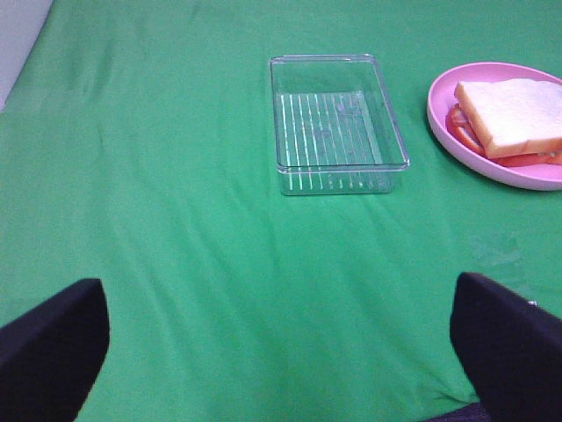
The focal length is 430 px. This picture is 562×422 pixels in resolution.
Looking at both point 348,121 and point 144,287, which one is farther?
point 348,121

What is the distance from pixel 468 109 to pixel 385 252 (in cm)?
21.3

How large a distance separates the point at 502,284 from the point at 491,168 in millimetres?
127

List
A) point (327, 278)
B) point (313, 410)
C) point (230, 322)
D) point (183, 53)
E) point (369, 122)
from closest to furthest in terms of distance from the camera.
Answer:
point (313, 410) → point (230, 322) → point (327, 278) → point (369, 122) → point (183, 53)

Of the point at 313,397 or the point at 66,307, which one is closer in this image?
the point at 66,307

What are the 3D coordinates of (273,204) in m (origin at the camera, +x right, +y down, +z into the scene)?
(-0.006, 0.013, 0.453)

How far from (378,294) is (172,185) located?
23.8 cm

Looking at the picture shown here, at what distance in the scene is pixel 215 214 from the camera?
1.452 ft

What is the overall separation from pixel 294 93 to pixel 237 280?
28.0cm

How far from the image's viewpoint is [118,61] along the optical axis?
60.5 centimetres

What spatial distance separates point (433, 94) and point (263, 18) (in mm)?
308

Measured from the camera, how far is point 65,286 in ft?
1.27

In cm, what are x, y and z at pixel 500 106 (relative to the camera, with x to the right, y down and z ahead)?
(25.5, -9.8, 50.5)

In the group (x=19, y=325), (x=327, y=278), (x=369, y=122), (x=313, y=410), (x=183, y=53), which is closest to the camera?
(x=19, y=325)

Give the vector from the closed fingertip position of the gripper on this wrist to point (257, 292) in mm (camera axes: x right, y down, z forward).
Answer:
(-19, 58, 268)

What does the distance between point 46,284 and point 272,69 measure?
0.35m

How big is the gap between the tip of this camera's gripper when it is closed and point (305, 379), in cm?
25.2

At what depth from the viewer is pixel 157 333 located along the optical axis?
0.36 metres

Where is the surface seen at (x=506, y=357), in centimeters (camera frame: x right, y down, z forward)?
(5.0, 3.7, 9.7)

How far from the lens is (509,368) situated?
0.315 feet

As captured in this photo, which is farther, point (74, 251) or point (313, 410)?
point (74, 251)

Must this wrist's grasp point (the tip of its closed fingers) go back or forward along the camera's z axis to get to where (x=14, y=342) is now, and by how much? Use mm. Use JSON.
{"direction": "back", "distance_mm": 37}

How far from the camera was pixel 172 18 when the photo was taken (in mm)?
682

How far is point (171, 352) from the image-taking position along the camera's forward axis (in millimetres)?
353

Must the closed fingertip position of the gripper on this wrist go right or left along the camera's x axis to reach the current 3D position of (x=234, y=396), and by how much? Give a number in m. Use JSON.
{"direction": "left", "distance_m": 0.035}

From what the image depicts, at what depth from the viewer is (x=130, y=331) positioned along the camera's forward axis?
363 millimetres

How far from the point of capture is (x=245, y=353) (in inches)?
13.96
